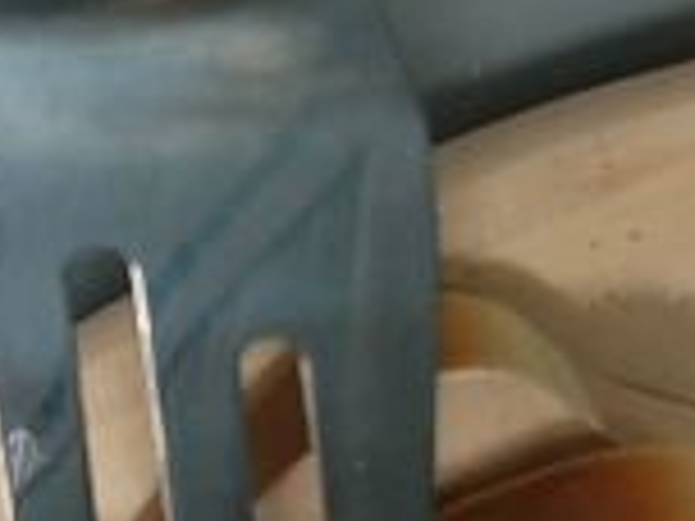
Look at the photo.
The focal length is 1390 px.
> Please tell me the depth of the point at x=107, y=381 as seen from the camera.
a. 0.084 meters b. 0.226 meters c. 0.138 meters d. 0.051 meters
c
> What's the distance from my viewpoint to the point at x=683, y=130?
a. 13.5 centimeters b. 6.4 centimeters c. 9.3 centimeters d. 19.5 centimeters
a
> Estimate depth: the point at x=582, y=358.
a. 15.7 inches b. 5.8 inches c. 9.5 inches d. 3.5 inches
b
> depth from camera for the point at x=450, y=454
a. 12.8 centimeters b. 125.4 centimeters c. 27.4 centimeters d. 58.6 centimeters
a
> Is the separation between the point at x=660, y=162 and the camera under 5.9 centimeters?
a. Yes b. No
b
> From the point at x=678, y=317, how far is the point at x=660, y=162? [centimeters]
1.9 centimeters
